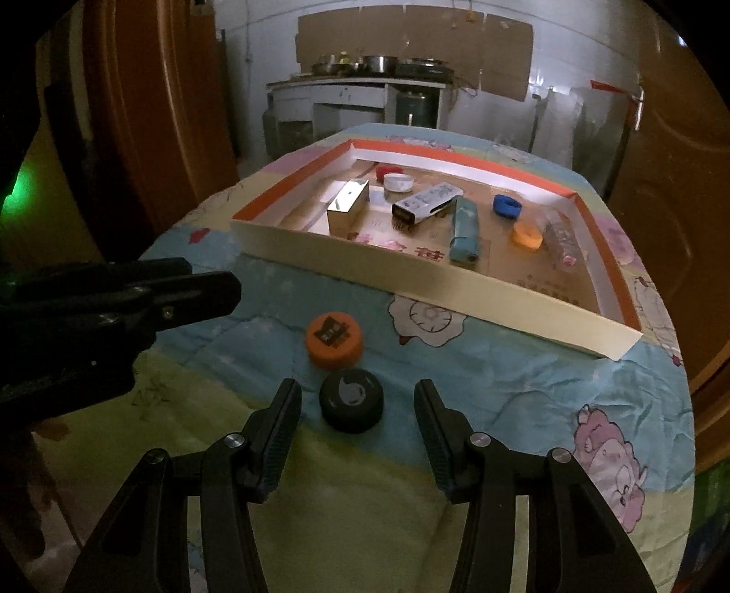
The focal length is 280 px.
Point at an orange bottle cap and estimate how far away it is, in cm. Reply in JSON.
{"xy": [333, 340], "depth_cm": 13.9}
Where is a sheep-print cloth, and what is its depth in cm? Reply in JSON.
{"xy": [538, 394], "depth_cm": 12.4}
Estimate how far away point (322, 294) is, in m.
0.176
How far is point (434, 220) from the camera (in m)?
0.228
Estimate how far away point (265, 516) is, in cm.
9.2
